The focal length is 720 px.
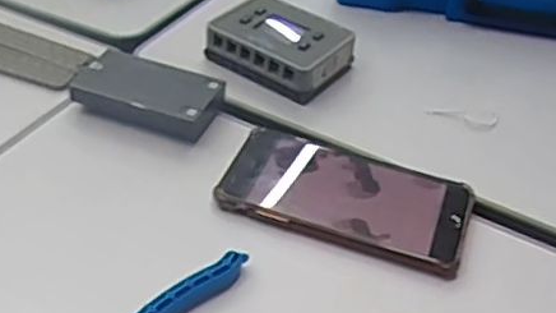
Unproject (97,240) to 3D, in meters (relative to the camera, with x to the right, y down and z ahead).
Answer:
(-0.113, 0.053, 0.449)

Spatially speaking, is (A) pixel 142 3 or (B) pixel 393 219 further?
(A) pixel 142 3

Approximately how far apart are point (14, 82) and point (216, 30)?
6.33 inches

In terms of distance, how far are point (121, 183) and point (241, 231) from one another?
0.090 m

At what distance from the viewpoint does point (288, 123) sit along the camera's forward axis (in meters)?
0.529

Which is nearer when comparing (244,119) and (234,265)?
(234,265)

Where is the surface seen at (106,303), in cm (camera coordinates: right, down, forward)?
(-10.3, 8.8, 43.5)

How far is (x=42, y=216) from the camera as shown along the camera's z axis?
45.5 cm

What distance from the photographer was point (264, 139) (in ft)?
1.641

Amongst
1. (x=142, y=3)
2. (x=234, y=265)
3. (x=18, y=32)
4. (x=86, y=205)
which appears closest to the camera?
(x=234, y=265)

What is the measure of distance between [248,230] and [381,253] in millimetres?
84

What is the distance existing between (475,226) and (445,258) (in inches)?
1.55

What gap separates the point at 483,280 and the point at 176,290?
188mm

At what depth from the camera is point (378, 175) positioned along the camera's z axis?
1.576ft

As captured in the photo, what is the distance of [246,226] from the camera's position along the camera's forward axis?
0.450 metres

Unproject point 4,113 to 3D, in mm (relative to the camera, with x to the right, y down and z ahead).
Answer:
(-200, -32, 523)

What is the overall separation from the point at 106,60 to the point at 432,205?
262mm

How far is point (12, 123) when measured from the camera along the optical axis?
0.514 meters

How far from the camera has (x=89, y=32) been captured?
2.000 ft

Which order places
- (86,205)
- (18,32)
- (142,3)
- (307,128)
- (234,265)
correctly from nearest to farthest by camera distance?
1. (234,265)
2. (86,205)
3. (307,128)
4. (18,32)
5. (142,3)

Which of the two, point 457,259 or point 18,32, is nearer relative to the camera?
point 457,259

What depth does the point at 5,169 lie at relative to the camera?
1.579 ft

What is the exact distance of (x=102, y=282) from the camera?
439mm
